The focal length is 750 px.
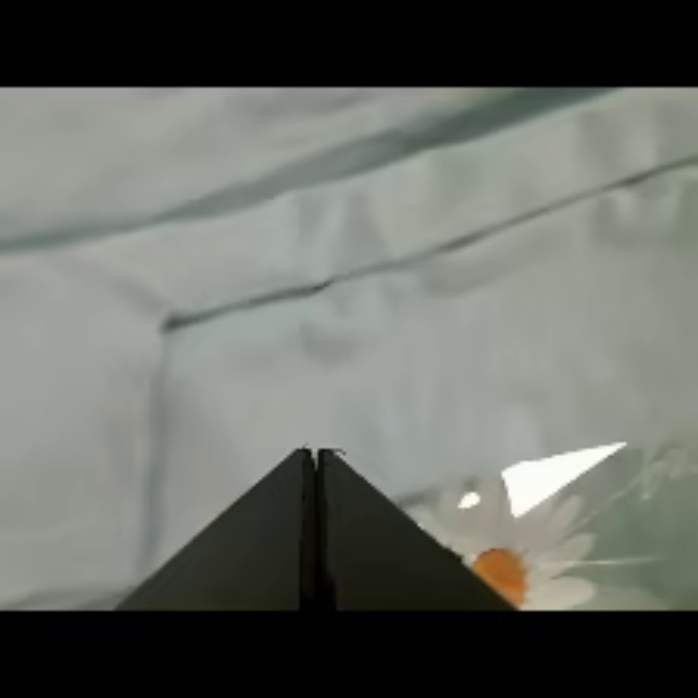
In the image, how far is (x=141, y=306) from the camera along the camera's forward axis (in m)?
0.250

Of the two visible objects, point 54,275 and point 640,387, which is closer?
point 54,275

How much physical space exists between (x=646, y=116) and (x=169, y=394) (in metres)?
0.256

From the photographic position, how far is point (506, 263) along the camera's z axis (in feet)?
1.045

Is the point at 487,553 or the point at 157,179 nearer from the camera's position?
the point at 157,179

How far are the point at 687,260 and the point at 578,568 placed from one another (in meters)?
0.160

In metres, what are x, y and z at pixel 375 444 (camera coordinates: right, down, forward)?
(0.020, 0.033, 0.296)

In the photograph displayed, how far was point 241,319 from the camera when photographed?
26.6 centimetres

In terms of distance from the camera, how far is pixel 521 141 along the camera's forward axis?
12.50 inches

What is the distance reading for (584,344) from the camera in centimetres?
34.2

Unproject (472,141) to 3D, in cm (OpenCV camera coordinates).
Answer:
(6.0, -9.0, 30.6)

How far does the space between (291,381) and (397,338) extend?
0.159 ft

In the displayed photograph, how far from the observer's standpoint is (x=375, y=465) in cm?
29.6

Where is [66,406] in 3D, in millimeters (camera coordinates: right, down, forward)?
(-83, 15, 241)

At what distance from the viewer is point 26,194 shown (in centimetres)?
23.2

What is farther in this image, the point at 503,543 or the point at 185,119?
the point at 503,543

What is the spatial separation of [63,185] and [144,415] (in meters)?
0.079

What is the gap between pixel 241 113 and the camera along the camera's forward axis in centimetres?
26.1

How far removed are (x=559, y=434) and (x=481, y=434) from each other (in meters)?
0.045

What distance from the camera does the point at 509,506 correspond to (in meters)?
0.329

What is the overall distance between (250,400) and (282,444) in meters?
0.021
